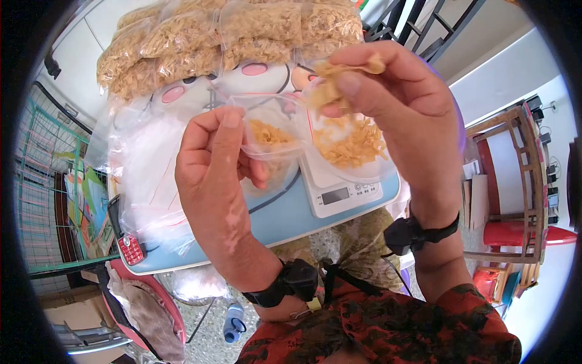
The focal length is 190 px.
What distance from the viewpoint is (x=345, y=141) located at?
28.2 cm

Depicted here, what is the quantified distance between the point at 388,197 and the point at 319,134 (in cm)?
17.7

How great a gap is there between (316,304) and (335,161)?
0.216 m

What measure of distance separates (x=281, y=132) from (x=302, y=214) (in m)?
0.145

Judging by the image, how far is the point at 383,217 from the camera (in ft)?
1.222

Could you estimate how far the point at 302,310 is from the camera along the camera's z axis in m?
0.229

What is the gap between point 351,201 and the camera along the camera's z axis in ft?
0.989

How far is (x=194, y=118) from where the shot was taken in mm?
142

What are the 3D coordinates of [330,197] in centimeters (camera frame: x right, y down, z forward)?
(5.0, 2.4, 29.2)

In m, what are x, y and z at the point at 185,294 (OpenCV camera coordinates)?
(-0.485, 0.481, 0.581)

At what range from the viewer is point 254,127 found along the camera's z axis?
17.8 centimetres

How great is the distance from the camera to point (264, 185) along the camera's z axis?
0.567 feet

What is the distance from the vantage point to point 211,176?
12.6cm

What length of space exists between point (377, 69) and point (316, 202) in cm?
21.5

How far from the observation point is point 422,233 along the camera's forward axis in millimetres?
180

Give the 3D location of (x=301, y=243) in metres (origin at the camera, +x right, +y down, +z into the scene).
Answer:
(0.005, 0.108, 0.322)
